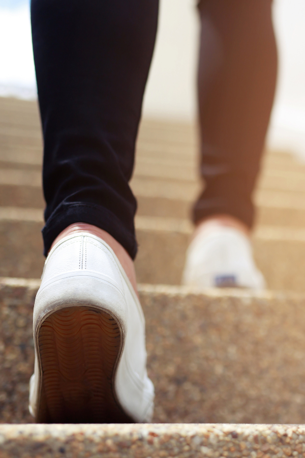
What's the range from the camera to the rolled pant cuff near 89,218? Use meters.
Roughly 0.470m.
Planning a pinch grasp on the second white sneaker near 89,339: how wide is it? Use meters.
About 0.090m across.
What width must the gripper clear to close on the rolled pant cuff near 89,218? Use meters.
Roughly 0.078m.
